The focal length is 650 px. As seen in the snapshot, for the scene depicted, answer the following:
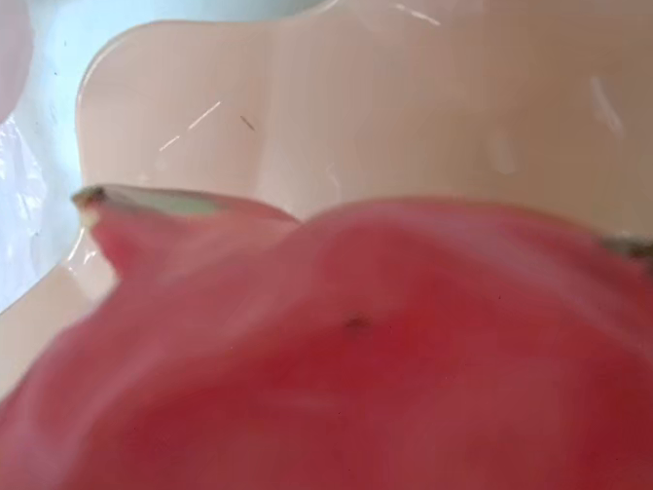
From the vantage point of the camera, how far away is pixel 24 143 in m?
0.246

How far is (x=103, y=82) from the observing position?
0.161 meters

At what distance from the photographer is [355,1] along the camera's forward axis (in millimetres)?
154

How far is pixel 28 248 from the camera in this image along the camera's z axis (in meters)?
0.246
